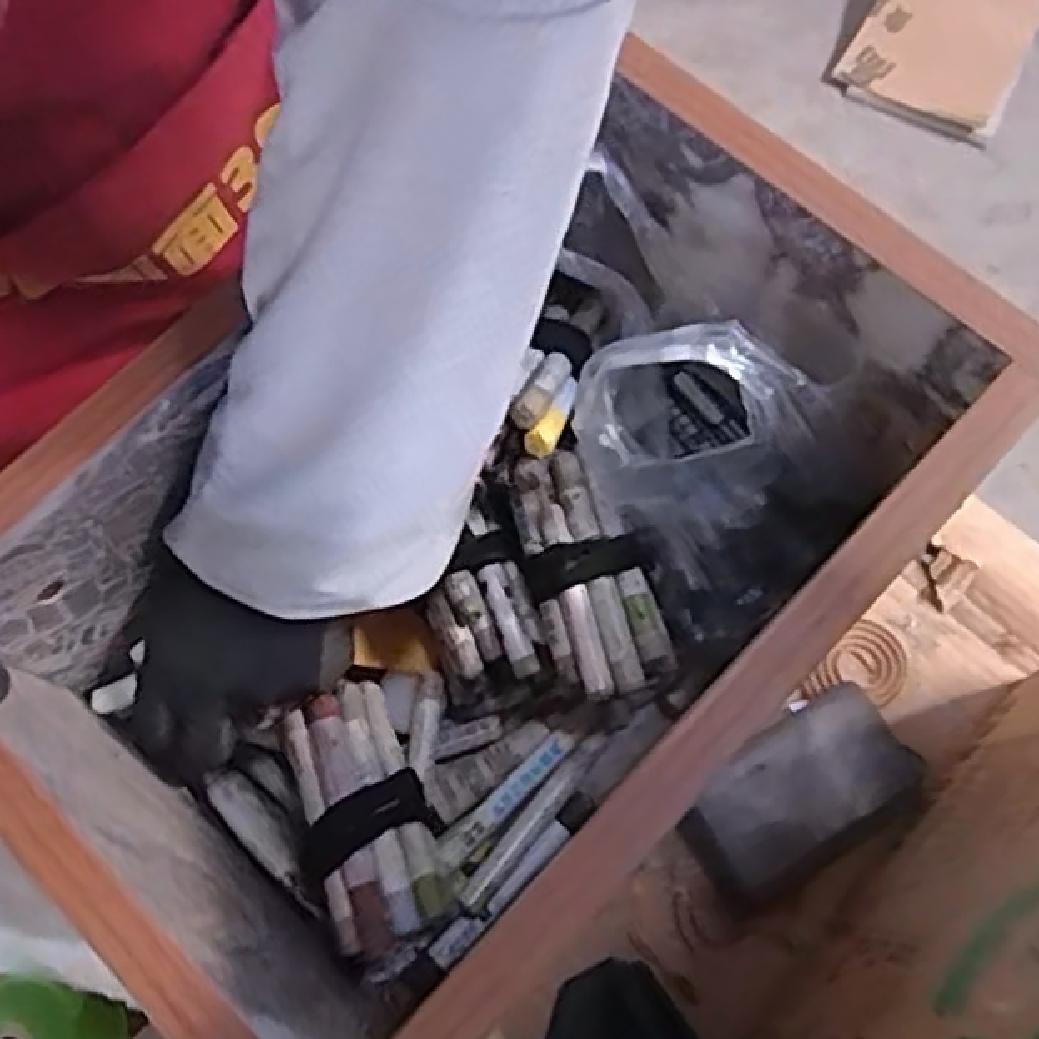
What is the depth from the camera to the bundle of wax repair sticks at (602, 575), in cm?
43.2
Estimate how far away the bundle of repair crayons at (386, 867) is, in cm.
41.4
